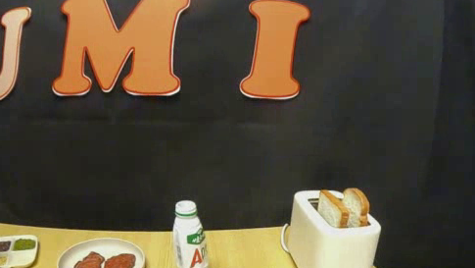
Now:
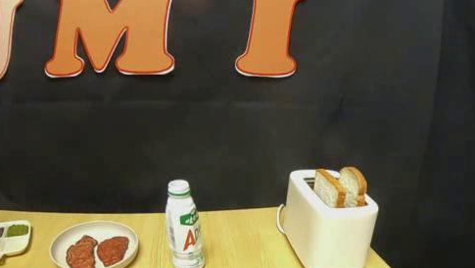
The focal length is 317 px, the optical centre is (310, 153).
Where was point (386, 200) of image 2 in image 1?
[388, 220]
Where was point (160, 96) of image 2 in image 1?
[165, 117]
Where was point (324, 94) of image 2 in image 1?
[327, 115]
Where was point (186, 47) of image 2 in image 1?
[192, 69]
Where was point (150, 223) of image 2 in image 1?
[157, 241]
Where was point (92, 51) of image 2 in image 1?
[99, 71]
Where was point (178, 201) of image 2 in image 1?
[185, 221]
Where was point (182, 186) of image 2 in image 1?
[189, 206]
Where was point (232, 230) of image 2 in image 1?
[238, 248]
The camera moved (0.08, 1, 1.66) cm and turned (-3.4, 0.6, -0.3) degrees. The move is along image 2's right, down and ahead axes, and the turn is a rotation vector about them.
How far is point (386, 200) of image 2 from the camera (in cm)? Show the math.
In image 1: (388, 220)
Lens distortion: too large to triangulate
Depth by eye ≈ 100.2 cm
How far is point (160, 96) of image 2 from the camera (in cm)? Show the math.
In image 1: (165, 117)
Lens distortion: too large to triangulate
Depth by eye ≈ 70.6 cm
